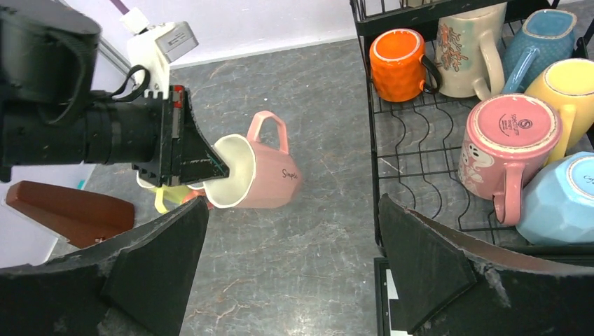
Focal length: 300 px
- Tap the pink mug near 260,185 on its left side, camera view. Does the pink mug near 260,185 end up closer or farther, relative to the orange cup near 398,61?
= closer
- Which direction, left or right, in the image should the pink mug near 260,185 be carried to place it onto the orange cup?
= right
- If this image were projected onto a see-through screen, is the yellow mug near 562,87 on the left or right for viewers behind the screen?
= left
